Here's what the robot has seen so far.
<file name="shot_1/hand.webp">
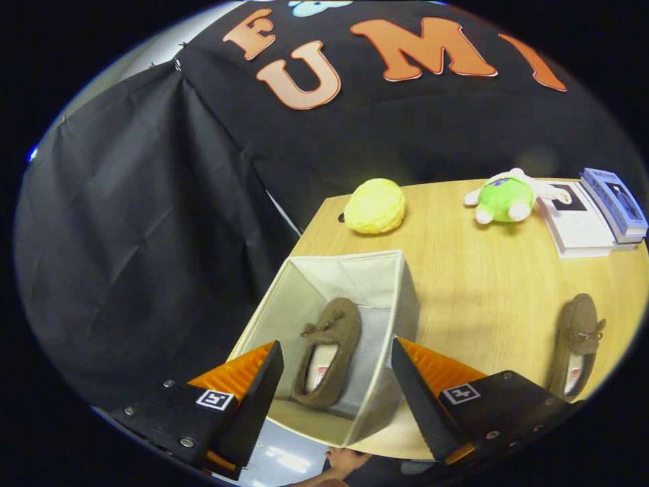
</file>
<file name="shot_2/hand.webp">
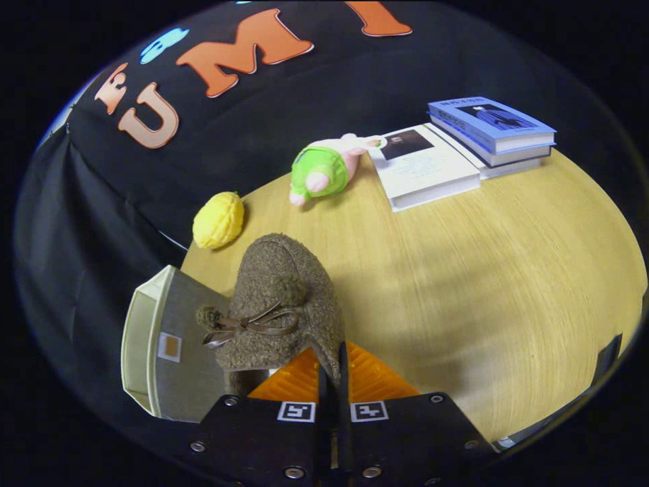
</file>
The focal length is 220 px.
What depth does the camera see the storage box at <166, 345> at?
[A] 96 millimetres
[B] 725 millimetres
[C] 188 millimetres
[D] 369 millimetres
[C] 188 millimetres

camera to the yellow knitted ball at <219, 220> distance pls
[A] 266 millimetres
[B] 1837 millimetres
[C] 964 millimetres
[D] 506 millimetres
[D] 506 millimetres

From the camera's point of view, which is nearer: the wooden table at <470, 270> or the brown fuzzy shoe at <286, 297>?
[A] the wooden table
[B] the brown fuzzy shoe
[B] the brown fuzzy shoe

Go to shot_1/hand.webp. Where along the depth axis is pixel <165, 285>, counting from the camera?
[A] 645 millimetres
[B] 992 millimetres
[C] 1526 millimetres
[A] 645 millimetres

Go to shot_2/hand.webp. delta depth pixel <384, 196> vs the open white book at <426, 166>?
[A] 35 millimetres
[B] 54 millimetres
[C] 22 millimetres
[B] 54 millimetres

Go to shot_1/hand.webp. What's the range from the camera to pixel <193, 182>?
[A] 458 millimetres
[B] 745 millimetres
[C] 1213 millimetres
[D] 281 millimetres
[B] 745 millimetres

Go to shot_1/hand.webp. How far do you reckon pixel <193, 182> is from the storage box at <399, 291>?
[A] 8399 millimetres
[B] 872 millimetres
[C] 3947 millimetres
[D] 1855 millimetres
[B] 872 millimetres

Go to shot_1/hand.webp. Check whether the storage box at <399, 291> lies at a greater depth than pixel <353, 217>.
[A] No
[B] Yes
[A] No

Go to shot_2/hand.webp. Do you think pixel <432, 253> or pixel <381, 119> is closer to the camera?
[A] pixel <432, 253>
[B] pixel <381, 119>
[A] pixel <432, 253>

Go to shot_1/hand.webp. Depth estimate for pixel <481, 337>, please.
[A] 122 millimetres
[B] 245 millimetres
[B] 245 millimetres

